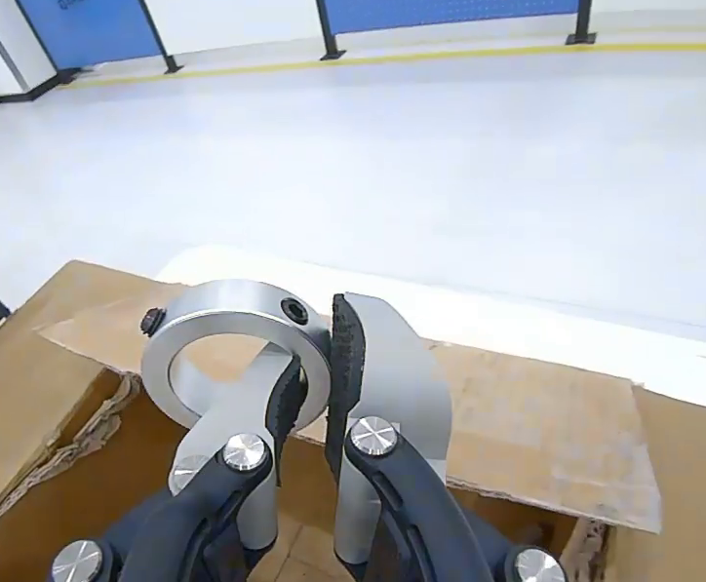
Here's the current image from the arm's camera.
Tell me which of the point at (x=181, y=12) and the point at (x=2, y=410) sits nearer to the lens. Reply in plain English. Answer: I'd say the point at (x=2, y=410).
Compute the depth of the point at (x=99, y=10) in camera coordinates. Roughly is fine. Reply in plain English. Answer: I'd estimate 12 feet.
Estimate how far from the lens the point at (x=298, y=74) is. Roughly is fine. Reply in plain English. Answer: 10 feet from the camera.
